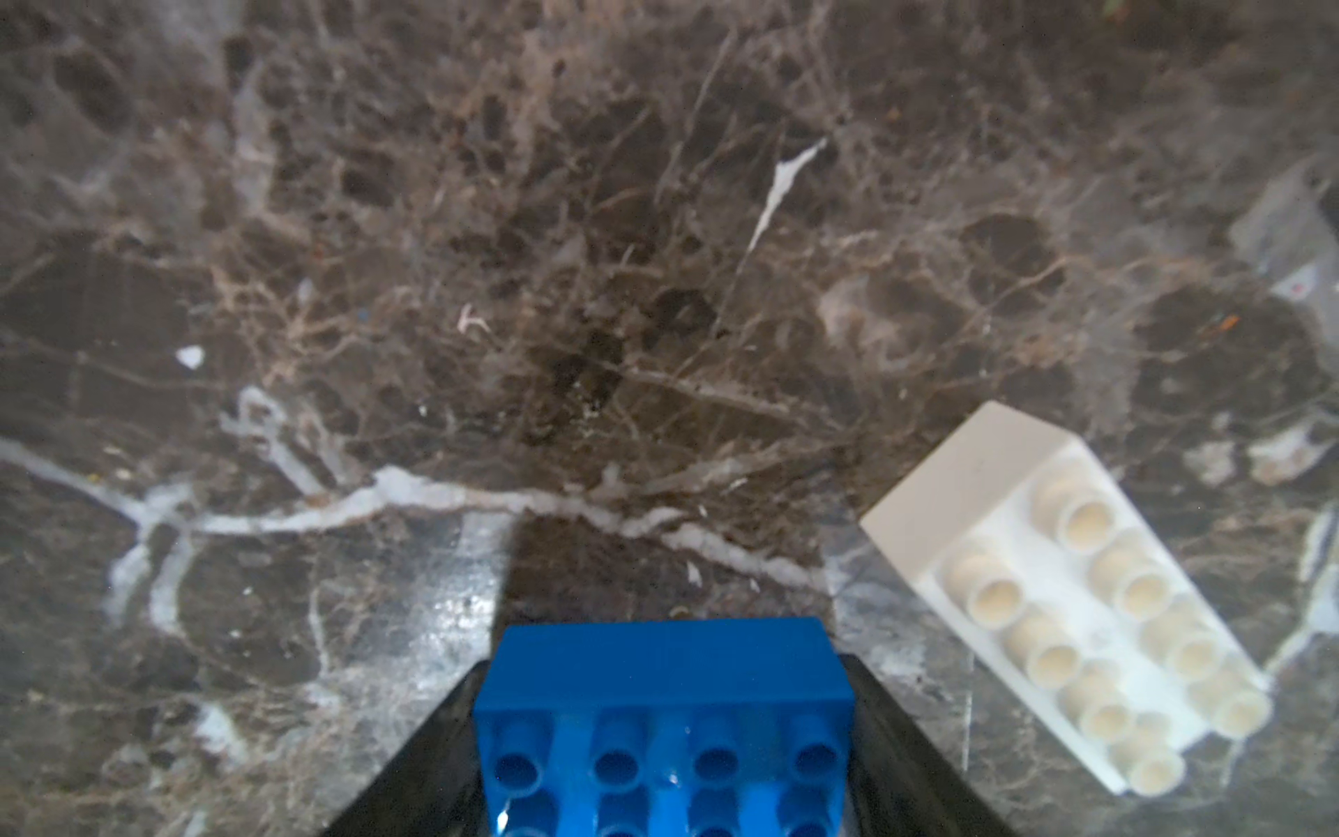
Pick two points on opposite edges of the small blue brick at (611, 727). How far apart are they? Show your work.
Real span ≈ 6.3 cm
Opposite edges: (475, 727), (851, 727)
Apparent span = 851 - 475 = 376 px
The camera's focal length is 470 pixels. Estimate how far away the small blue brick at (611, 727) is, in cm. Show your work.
Distance from the camera = focal length * real span / apparent span = 470 * 6.3 / 376 = 7.9 cm
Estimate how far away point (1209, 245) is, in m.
0.080
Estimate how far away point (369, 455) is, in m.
0.085
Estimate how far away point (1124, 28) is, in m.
0.071
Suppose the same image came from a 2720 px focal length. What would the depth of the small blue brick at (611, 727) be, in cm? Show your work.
Distance from the camera = focal length * real span / apparent span = 2720 * 6.3 / 376 = 45.6 cm
